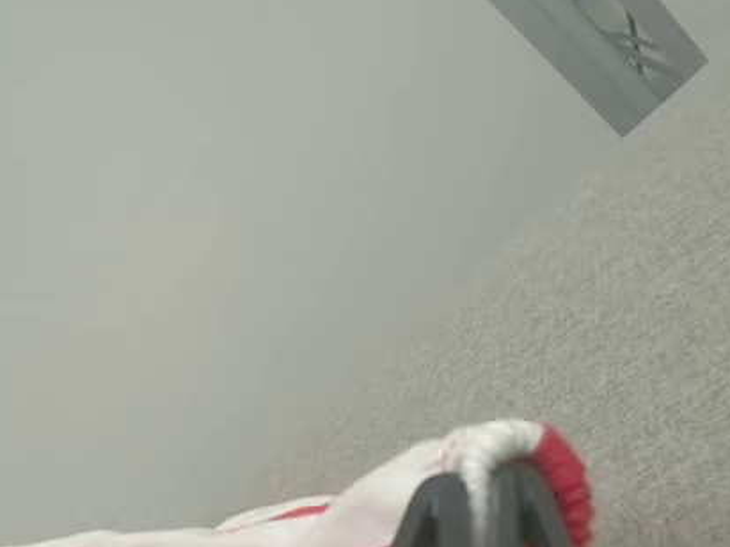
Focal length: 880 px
Tell me the distance between the camera and the surface at 411,192. Give it in cm. Tell me briefly.
Maybe 61.7 cm.
whats closer to the camera the surface at 205,79 or the surface at 41,416
Tell me briefly.
It's the surface at 205,79.
Where along the depth axis is the surface at 224,212, counting from the camera (cm)? Tell me briefly.
Roughly 63.8 cm.
Which of the two, the surface at 222,398 or the surface at 482,293, is further from the camera? Tell me briefly.
My answer is the surface at 222,398.
Estimate how far from the lens the surface at 245,409 is. Give it in cm. Tell me briefly.
Estimated at 71.9 cm.
